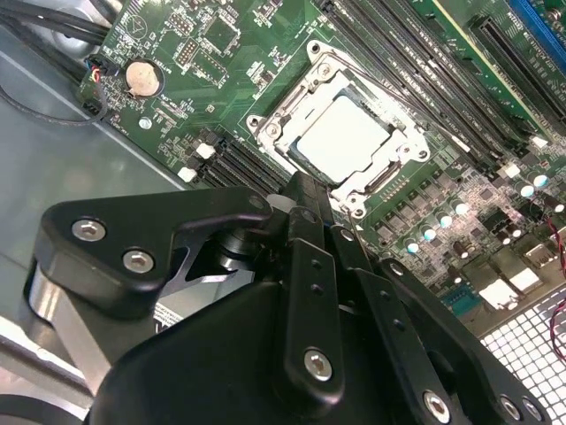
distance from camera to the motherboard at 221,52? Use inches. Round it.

8 inches.

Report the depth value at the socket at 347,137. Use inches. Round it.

8 inches.

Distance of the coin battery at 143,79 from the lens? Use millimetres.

209 millimetres.

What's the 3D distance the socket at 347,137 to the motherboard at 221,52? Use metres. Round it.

0.09 metres.

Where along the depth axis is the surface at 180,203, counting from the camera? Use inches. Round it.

4 inches.

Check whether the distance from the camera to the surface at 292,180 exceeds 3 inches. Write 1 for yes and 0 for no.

1

